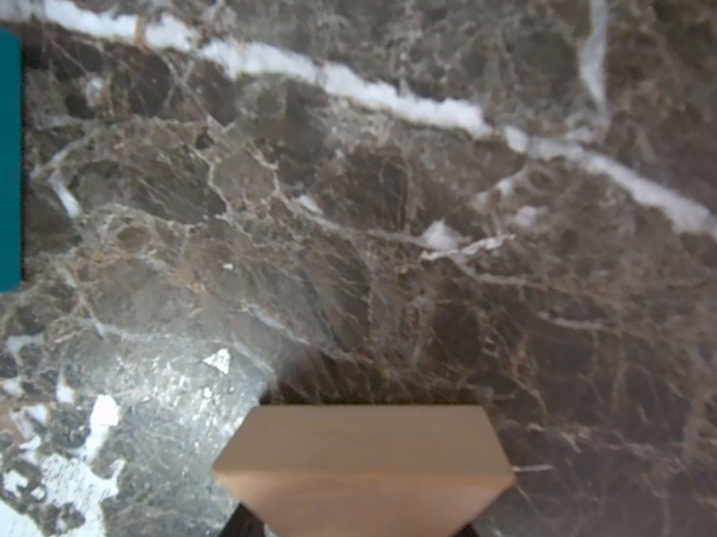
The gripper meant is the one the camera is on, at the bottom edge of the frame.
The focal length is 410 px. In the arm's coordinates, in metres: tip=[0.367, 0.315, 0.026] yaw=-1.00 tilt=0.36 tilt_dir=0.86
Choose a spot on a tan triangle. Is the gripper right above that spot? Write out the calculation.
Tan triangle: pixel (365, 483)
Going straight down, the gripper lands at: (345, 519)
Gap right in the image ~ 0.005 m
Gap up in the image ~ 0.019 m
Image right, in the arm's axes = (cos(yaw), sin(yaw)) = (cos(-1.00), sin(-1.00)) = (0.540, -0.841)
Image up, in the arm's axes = (-sin(yaw), cos(yaw)) = (0.841, 0.540)
Move = gap right * image right + gap up * image up = 0.005 * (0.540, -0.841) + 0.019 * (0.841, 0.540) = (0.019, 0.006) m
Goal = tip + move = (0.367, 0.315) + (0.019, 0.006) = (0.386, 0.321) m
Length of the move = sqrt(0.019**2 + 0.006**2) = 0.01992 m
Lined up (within 0.02 m)? 0.01992 < 0.02, so yes
